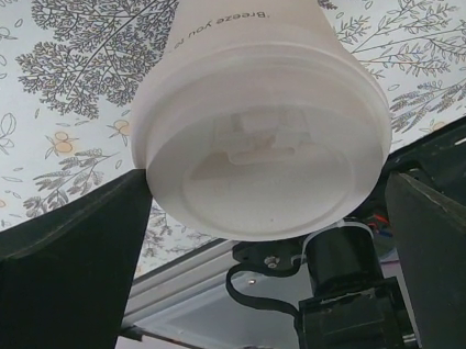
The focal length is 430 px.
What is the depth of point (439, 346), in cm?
10.2
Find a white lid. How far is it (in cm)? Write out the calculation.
Location: (263, 141)
Edges: (133, 152), (389, 132)
Size in pixels = √((389 - 133)² + (152 - 132)²) = 257 px
Physical size ≈ 8.2 cm
Depth = focal length × physical size / size in pixels = 430 × 8.2 / 257 = 13.7 cm
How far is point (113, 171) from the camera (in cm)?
31.9
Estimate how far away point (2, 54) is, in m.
0.24
